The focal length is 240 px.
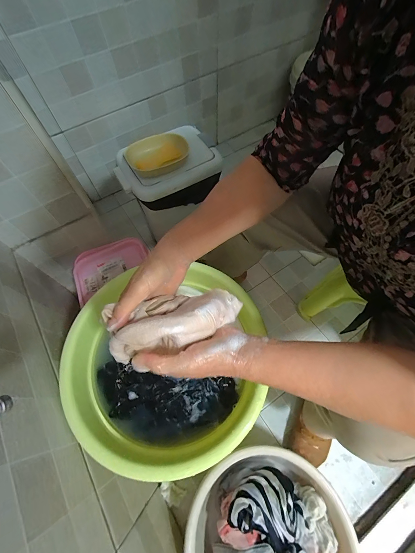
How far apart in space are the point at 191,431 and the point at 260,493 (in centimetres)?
20.9

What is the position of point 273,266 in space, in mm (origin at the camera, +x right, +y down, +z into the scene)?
(233, -34, 853)

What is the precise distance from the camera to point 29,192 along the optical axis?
19.24 inches

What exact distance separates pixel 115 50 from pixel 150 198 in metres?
0.474

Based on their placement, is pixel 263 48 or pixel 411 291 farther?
pixel 263 48

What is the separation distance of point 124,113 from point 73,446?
948mm

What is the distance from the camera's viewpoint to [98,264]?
66.0 cm

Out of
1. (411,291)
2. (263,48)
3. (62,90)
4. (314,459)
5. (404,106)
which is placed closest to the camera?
(404,106)

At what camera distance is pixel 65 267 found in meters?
0.687

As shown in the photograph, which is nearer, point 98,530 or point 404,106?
point 404,106

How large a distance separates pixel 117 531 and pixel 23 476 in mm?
193

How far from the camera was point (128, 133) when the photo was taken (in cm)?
89.2

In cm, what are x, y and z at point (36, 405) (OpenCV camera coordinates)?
(-24.6, 18.5, 34.6)

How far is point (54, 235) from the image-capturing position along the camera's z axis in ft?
1.954

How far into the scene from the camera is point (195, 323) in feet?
0.885

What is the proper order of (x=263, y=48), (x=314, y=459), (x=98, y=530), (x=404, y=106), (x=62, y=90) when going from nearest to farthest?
(x=404, y=106) < (x=98, y=530) < (x=314, y=459) < (x=62, y=90) < (x=263, y=48)

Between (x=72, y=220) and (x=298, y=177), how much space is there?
52.2cm

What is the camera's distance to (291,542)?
0.459 metres

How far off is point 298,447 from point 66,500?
0.506 meters

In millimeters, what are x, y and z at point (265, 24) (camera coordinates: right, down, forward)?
(219, -957, 915)

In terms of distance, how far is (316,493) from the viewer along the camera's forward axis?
1.682 ft

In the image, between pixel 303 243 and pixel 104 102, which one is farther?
pixel 104 102

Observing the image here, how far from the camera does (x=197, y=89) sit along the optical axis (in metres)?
0.917
